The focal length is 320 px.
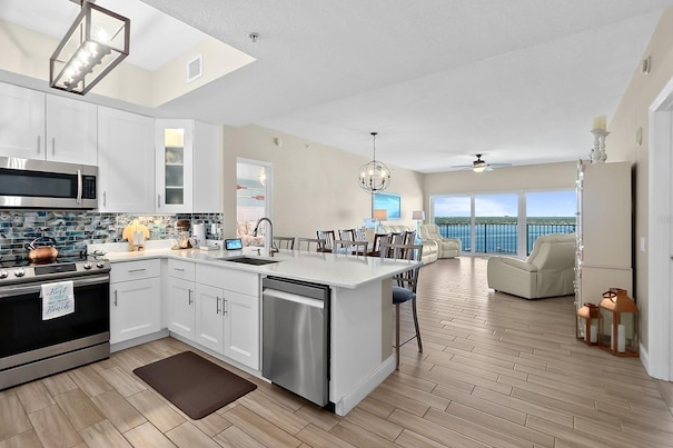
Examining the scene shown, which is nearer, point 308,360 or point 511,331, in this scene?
point 308,360

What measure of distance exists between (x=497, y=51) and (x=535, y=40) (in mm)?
239

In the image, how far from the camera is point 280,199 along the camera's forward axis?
555 centimetres

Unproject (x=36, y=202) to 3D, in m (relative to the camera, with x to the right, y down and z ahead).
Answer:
(-2.63, -0.19, 2.86)

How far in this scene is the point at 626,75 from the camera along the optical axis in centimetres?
332

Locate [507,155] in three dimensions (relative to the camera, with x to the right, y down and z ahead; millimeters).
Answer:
(4145, -1666, 7697)

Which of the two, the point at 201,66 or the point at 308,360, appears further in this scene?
the point at 201,66

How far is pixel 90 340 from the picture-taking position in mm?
2859

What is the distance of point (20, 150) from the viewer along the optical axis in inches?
112

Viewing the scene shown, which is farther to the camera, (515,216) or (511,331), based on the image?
(515,216)

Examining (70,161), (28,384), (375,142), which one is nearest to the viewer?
(28,384)

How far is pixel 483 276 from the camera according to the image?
689 centimetres

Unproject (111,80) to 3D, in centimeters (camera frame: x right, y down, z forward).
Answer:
(-221, -141, 319)

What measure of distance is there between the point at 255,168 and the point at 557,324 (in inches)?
201

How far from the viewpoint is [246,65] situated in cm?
258

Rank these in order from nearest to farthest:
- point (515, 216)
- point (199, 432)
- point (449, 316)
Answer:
point (199, 432) → point (449, 316) → point (515, 216)

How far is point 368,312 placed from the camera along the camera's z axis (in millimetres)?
2366

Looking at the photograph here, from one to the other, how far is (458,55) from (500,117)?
289 cm

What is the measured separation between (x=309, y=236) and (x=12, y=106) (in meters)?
4.29

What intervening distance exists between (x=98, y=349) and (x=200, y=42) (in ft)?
9.59

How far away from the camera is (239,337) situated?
264 centimetres

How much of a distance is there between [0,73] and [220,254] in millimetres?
2285

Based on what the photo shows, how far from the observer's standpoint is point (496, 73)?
3.34 m
